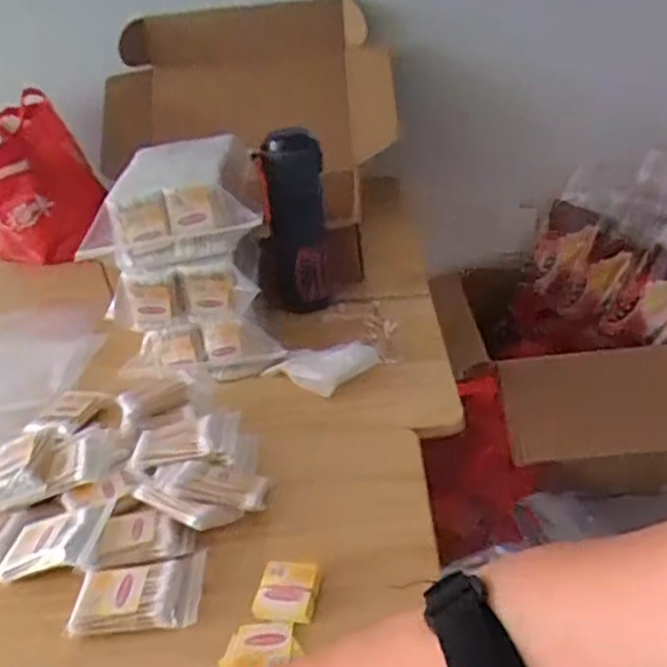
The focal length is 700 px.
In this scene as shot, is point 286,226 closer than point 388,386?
No

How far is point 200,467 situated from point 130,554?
9.0 cm

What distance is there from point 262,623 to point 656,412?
35.97 inches

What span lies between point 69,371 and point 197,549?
1.399ft

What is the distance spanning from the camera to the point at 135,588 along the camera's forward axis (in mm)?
520

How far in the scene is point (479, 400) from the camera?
3.601 ft

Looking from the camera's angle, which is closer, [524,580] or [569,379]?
[524,580]

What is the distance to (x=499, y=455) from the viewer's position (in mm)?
1145

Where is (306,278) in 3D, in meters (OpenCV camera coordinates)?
(-0.034, -0.070, 0.880)

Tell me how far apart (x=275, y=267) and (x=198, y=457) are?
394 millimetres

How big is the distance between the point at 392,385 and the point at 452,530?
52.3 centimetres

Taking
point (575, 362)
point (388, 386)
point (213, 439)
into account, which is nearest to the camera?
point (213, 439)

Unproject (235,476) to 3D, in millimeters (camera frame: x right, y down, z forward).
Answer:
(-84, 123, 596)

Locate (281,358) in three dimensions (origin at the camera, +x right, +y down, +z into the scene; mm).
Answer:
(-57, 27, 757)

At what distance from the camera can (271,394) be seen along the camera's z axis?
75.2cm

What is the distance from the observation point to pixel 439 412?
2.282 ft

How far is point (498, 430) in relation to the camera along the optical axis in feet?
3.74

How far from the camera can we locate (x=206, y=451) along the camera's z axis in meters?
0.62

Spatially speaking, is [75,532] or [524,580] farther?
[75,532]

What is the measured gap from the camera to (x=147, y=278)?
2.346ft

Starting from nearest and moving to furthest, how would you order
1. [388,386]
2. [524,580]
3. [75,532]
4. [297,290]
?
[524,580] < [75,532] < [388,386] < [297,290]

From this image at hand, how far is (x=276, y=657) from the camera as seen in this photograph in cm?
47.3

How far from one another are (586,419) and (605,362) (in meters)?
0.13
